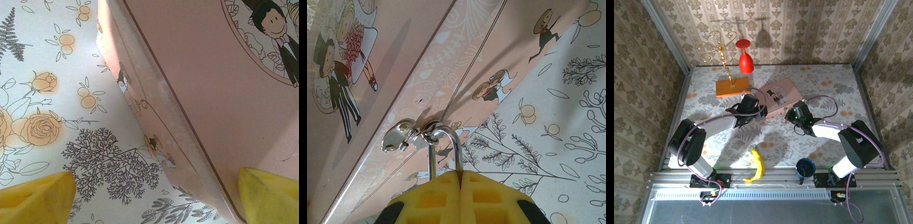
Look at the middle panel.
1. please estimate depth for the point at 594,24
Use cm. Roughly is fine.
about 11 centimeters
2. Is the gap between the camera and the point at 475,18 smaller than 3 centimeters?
no
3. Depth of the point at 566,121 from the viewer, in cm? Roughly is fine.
about 11 centimeters
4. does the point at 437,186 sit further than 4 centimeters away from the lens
yes
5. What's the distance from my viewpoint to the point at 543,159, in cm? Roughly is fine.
about 12 centimeters
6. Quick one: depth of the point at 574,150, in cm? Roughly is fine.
about 11 centimeters
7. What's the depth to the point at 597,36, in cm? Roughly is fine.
about 11 centimeters
